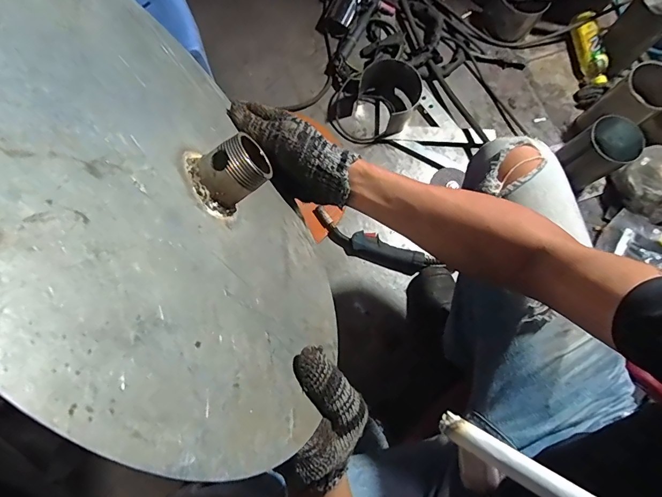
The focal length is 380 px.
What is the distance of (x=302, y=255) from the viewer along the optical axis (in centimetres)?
41.5

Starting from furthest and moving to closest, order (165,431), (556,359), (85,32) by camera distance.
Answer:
(556,359), (85,32), (165,431)

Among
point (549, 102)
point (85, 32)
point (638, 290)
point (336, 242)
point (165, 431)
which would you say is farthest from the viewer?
point (549, 102)

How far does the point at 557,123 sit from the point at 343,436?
3.418 feet

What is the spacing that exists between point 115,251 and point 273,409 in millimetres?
138

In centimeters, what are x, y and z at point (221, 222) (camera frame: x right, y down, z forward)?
(-8.2, -1.9, 28.6)

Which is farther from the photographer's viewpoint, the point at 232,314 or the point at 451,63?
the point at 451,63

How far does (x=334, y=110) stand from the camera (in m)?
1.015

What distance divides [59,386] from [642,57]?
1.378 m

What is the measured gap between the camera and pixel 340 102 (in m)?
1.047

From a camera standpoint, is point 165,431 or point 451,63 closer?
point 165,431

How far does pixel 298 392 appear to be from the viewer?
0.286 meters

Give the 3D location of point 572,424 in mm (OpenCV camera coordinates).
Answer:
(306, 223, 487)

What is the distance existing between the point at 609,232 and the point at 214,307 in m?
1.016

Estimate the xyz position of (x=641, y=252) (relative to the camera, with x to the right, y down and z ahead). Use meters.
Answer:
(0.689, 0.009, 0.854)

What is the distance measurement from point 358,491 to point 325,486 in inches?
5.73

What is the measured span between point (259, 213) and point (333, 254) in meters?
0.586

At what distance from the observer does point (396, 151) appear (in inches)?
39.36

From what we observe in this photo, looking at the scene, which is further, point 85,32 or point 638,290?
point 638,290

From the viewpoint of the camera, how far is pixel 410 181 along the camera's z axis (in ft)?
1.472

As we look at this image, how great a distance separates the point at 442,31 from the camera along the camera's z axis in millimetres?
1059

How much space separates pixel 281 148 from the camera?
0.417m

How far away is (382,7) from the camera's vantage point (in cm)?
106.0
